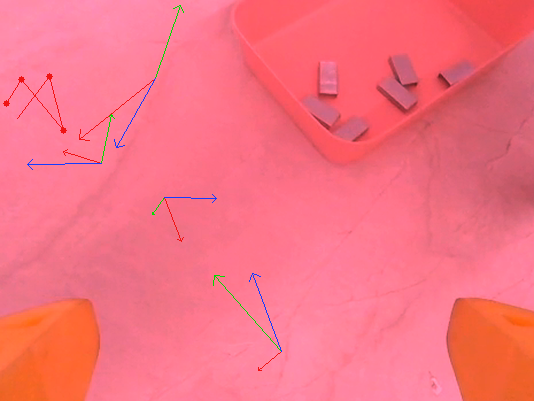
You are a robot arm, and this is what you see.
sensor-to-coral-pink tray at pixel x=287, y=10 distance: 0.328m
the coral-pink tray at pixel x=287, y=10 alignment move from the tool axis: right 0.014m, up 0.021m
